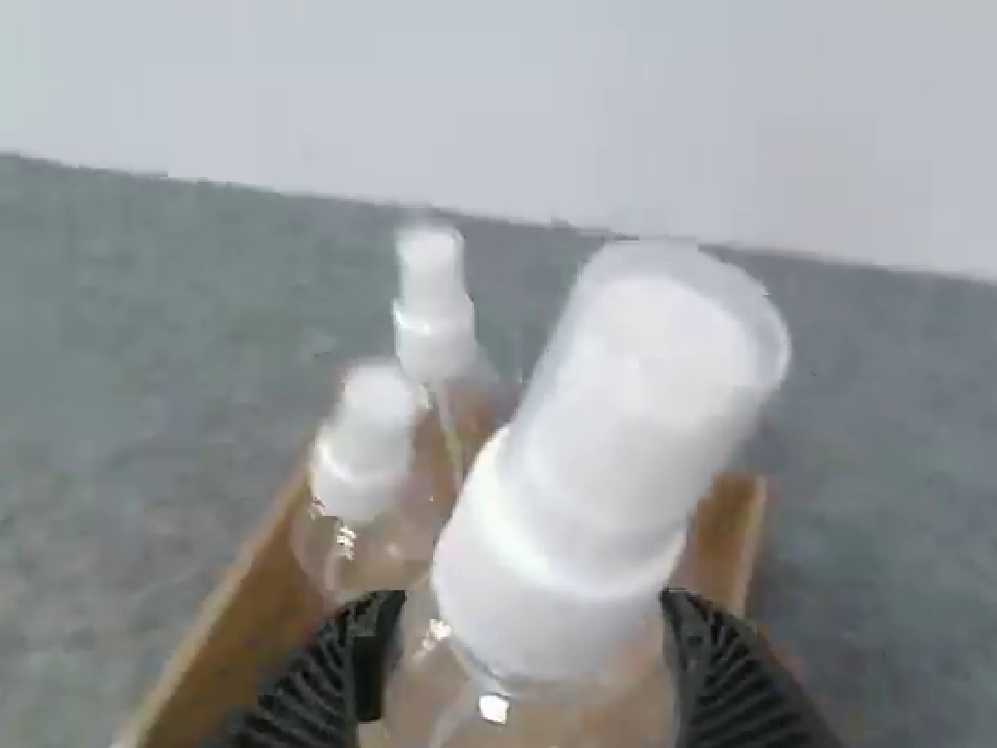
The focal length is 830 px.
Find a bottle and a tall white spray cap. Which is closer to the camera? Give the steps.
Bottle: pixel (533, 717), depth ≈ 11.1 cm
Tall white spray cap: pixel (360, 461), depth ≈ 21.4 cm
Compare the depths: 11.1 < 21.4
Closer: bottle
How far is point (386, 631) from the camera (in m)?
0.119
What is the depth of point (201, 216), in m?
0.481
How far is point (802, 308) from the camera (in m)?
0.477
